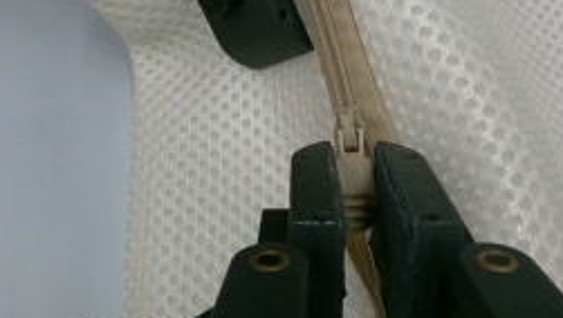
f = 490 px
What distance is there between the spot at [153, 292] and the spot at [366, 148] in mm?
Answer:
Roughly 80 millimetres
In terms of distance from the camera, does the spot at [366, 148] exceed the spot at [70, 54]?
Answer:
No
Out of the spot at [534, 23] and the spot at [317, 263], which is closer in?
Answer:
The spot at [317, 263]
